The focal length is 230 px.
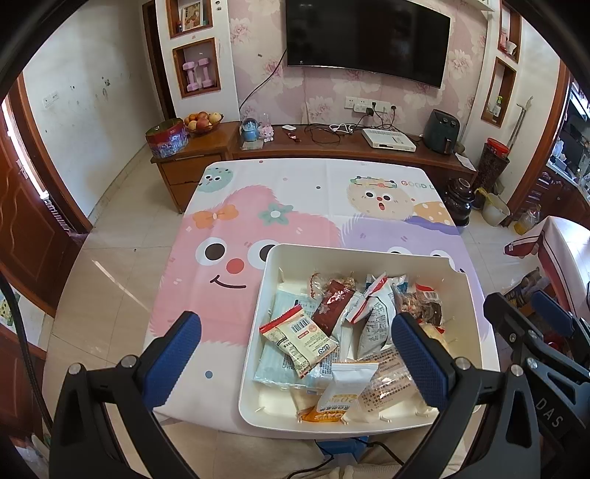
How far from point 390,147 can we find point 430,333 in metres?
1.315

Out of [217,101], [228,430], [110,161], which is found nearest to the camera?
[228,430]

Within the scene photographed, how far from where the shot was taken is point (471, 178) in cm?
125.8

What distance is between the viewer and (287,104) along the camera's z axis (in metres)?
1.343

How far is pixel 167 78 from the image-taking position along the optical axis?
0.989m

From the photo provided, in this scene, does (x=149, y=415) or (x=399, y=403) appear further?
(x=399, y=403)

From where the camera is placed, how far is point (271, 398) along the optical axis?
27.1 cm

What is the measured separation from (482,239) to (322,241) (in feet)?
5.289

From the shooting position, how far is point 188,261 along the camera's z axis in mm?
420

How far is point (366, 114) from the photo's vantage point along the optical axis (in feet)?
4.435

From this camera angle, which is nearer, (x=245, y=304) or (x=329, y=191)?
(x=245, y=304)

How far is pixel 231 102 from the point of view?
1221 millimetres

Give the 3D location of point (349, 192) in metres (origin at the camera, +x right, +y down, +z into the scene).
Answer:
(0.136, -0.139, 0.528)

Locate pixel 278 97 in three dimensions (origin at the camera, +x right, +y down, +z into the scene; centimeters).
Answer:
(-10.2, -104.3, 129.5)

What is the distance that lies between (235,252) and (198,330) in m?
0.338

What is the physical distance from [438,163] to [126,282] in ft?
7.125

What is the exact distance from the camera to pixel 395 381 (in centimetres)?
23.3

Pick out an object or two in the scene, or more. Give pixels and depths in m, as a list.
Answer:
- red-topped pack (299,337): 0.271 m
- white bin (354,252): 0.323 m
- low wooden cabinet (332,147): 1.253 m
- cartoon cloth (258,206): 0.504 m
- dark red bar (332,306): 0.302 m
